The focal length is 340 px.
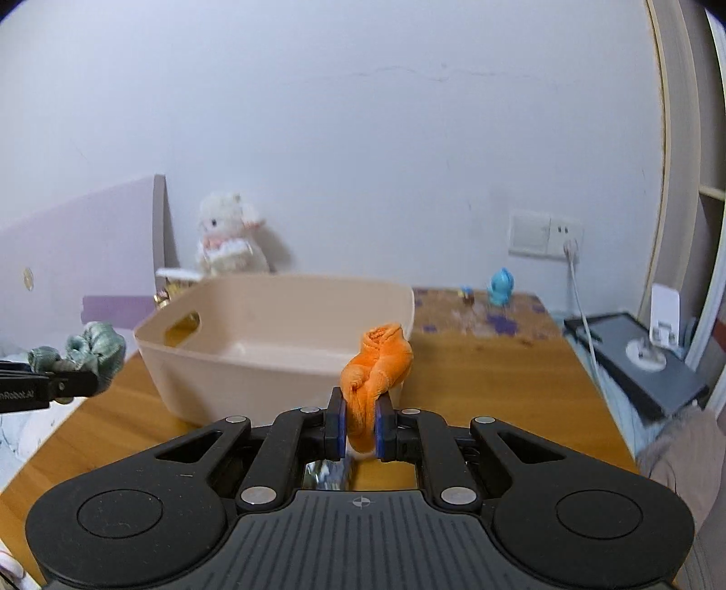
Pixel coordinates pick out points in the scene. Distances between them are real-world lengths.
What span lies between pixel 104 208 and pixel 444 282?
2.931ft

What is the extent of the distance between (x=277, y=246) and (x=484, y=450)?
0.714m

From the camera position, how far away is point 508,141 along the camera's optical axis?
558 mm

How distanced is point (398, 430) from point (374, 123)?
638 mm

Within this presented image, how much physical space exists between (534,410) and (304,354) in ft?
1.065

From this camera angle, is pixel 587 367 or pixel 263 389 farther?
pixel 587 367

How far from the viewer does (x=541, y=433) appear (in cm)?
33.1

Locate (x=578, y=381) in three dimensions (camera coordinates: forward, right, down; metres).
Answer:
(0.407, 0.309, 0.090)

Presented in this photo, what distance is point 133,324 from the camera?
0.749 metres

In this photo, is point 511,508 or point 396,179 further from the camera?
point 396,179

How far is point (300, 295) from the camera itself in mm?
461

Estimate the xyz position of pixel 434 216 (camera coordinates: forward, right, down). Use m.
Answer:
(0.652, 0.145, -0.206)

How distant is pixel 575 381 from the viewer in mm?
408

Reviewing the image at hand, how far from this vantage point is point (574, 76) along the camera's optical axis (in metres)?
0.459

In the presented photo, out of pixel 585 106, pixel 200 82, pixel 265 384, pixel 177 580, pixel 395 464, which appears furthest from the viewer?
pixel 200 82

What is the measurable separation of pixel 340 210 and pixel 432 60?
37.0 cm

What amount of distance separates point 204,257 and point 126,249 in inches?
11.47

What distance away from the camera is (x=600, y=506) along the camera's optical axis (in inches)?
1.78

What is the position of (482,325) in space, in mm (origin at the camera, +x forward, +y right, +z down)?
(566, 208, 12)

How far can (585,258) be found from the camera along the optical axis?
0.630 m

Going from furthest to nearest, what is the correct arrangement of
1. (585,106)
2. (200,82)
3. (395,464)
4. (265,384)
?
1. (200,82)
2. (585,106)
3. (395,464)
4. (265,384)

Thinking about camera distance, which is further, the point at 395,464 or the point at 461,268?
the point at 461,268

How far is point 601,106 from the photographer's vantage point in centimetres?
47.4
